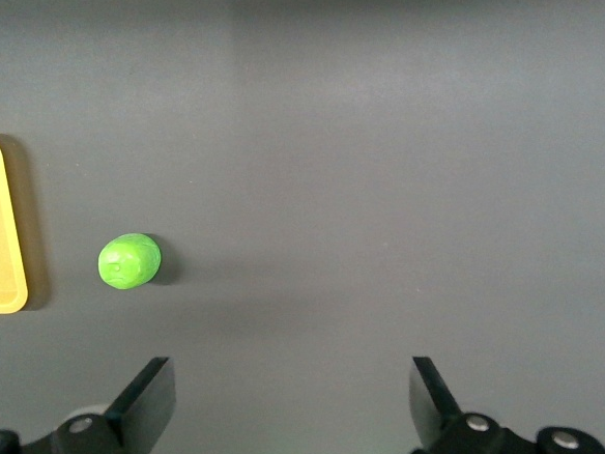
### Give me the depth of the spot at (172,179). Round it. Don't use digits.
Fifty-eight centimetres.

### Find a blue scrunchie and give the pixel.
Not found.

### From the viewpoint of this shot, is the spot at (116,287) under 80 centimetres away?
Yes.

### From this vantage point, how far off is the apple? Round it. Don't use digits.
Fifty-four centimetres.

